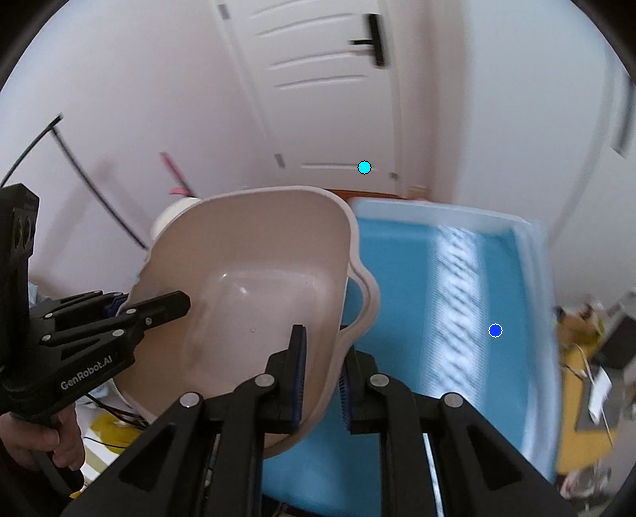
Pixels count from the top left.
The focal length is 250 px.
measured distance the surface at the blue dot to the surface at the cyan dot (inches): 51
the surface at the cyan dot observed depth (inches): 52
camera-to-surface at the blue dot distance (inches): 8
